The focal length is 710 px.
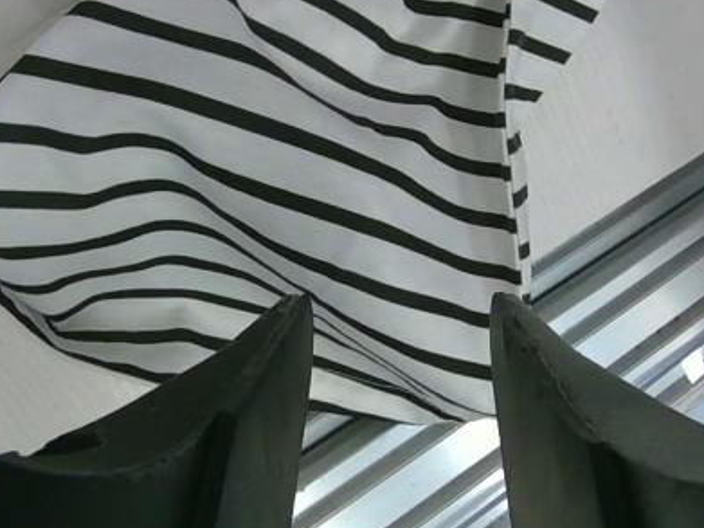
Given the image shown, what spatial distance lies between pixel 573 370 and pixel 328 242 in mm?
158

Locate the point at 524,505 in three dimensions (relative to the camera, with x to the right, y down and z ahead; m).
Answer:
(0.027, 0.038, 0.112)

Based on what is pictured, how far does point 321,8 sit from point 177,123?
0.063m

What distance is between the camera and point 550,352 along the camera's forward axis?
0.353 ft

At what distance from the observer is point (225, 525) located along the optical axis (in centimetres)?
8.3

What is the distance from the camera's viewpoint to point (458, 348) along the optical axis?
10.71 inches

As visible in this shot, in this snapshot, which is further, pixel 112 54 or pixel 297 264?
pixel 297 264

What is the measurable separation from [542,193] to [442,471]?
13.4 cm

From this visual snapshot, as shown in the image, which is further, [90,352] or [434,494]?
[434,494]

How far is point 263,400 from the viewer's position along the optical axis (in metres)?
0.103

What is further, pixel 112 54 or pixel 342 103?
pixel 342 103

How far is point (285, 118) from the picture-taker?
23.7 centimetres

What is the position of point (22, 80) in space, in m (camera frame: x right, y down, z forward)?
(-0.098, -0.055, 0.211)

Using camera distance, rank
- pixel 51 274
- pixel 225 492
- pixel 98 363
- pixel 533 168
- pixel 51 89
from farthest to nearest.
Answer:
1. pixel 533 168
2. pixel 98 363
3. pixel 51 274
4. pixel 51 89
5. pixel 225 492

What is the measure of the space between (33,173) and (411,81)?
0.426ft

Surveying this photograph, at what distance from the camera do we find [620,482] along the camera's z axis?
63 mm

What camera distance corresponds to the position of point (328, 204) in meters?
0.248

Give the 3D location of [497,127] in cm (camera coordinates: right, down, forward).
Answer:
(5.4, -5.1, 25.7)

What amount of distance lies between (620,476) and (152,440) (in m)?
0.047

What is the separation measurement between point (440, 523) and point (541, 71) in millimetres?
203

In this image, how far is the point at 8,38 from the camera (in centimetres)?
23.5

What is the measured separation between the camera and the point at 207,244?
25.2 cm

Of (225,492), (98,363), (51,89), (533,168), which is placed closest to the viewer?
(225,492)
